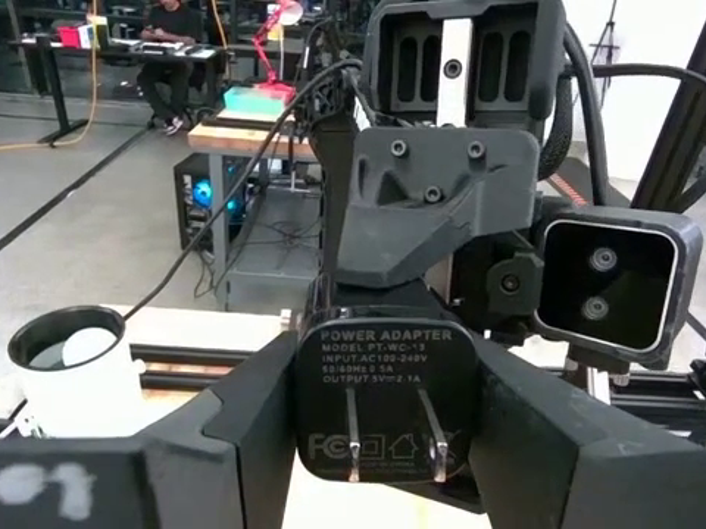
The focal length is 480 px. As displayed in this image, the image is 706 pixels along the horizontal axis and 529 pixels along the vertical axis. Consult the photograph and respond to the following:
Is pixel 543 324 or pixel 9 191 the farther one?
pixel 9 191

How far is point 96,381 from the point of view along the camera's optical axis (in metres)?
0.450

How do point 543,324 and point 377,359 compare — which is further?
point 543,324

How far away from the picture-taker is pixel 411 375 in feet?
0.278

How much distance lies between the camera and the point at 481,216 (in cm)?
13.9

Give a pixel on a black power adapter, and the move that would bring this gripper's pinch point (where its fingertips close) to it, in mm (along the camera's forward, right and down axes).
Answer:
(375, 397), offset (-24, -2, 4)

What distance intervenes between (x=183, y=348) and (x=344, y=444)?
27.26 inches

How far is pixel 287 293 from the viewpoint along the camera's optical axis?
209.1cm

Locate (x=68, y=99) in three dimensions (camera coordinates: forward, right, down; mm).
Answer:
(4567, -2796, -1626)

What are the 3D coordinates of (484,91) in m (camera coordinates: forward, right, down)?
(0.161, 0.044, -0.058)

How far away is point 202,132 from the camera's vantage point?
174.2 cm

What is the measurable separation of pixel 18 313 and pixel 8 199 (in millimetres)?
1337

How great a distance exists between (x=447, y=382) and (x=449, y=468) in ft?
0.054

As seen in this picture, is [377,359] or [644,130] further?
[644,130]

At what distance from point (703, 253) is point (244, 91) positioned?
3093 mm

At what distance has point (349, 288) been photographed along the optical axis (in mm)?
104

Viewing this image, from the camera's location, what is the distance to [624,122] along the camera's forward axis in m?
4.234

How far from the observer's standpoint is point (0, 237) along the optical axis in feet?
8.345
